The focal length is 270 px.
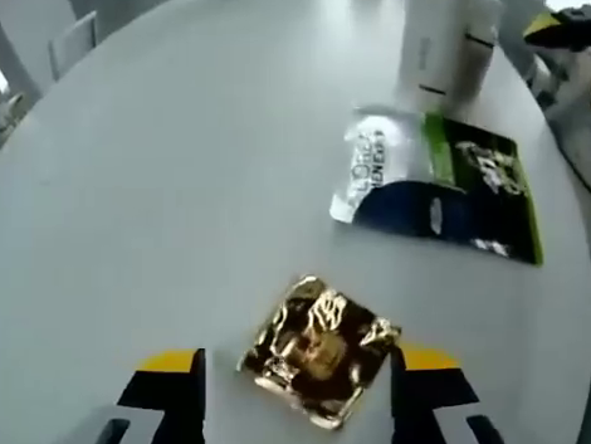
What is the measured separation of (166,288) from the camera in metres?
0.14

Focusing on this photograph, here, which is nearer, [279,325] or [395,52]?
[279,325]

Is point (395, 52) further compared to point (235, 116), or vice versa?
point (395, 52)

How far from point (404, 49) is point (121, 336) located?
0.30m

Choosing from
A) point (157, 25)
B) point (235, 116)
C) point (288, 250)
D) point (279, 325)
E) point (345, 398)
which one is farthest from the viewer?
point (157, 25)

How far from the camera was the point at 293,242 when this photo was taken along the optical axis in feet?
0.50

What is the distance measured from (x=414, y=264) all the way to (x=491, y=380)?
8.6cm

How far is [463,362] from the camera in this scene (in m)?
0.11

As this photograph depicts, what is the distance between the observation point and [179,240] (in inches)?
6.27

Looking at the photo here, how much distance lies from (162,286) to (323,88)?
20.9 cm

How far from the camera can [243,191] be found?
17.2 centimetres

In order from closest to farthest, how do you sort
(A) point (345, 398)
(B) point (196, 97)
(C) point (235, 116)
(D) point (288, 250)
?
(A) point (345, 398) → (D) point (288, 250) → (C) point (235, 116) → (B) point (196, 97)

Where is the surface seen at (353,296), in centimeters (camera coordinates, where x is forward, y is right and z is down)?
(13.3, 3.1, 3.8)

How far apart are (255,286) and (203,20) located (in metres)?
0.56

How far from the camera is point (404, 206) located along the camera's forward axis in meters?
0.15

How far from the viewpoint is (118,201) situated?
0.600 feet

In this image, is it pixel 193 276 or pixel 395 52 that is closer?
pixel 193 276

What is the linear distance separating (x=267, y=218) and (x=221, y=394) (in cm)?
10.5

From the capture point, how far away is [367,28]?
0.30m

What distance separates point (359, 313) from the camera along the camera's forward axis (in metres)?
0.13

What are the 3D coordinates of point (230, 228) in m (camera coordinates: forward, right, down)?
(0.160, -0.039, 0.004)

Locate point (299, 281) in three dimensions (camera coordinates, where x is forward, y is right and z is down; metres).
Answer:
(0.140, 0.002, 0.031)

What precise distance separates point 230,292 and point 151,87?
293 mm
